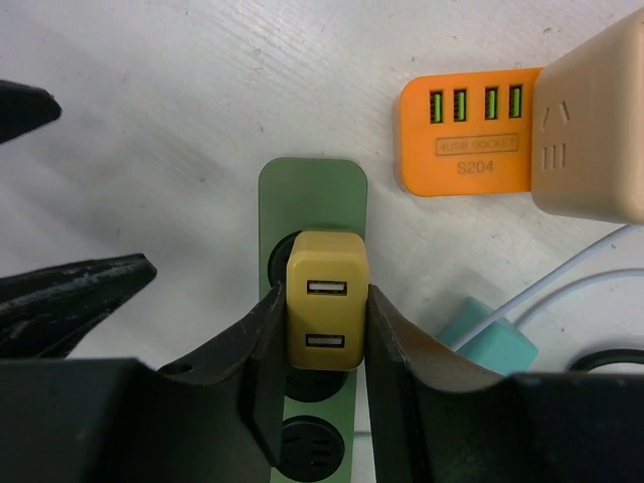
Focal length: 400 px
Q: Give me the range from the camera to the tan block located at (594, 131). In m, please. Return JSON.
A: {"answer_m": 0.112}
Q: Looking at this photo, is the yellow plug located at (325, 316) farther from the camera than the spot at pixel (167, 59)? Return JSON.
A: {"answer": false}
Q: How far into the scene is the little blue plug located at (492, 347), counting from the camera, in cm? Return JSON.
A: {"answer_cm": 16.9}
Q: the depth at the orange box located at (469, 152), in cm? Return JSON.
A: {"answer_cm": 16.1}
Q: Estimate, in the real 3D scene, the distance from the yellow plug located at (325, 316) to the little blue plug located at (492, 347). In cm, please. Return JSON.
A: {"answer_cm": 8.6}
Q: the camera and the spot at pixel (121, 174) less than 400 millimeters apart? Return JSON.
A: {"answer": true}
